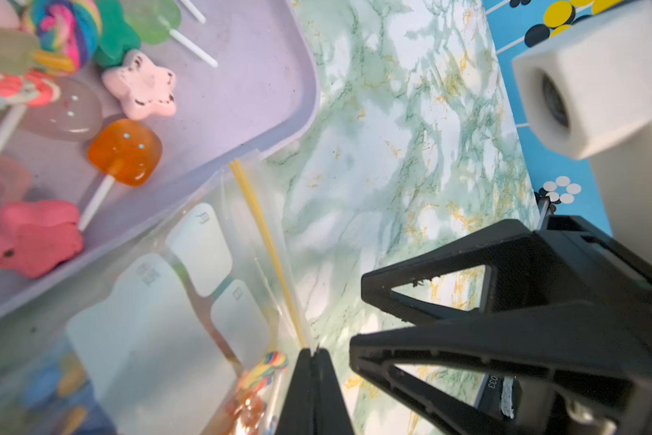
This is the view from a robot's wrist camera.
In the end effector's own frame, reaching the lilac plastic tray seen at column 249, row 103 takes a move of 3.0cm to the left, 6.7cm up and 8.8cm forward.
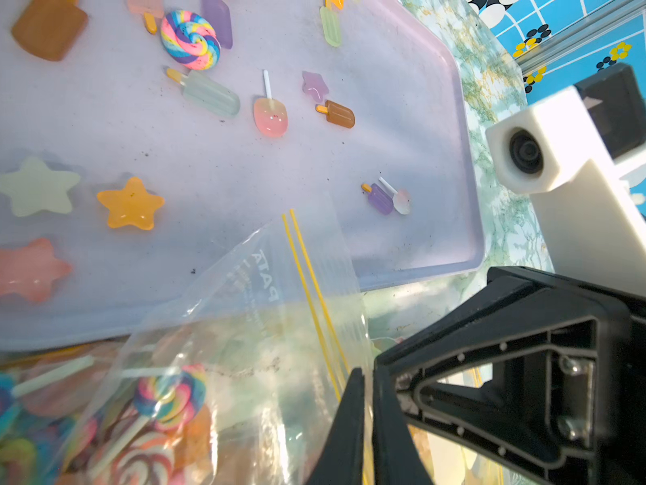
In the end effector's own frame, reaching the tray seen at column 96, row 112 takes a move of 12.0cm to the left, 7.7cm up and 6.8cm forward.
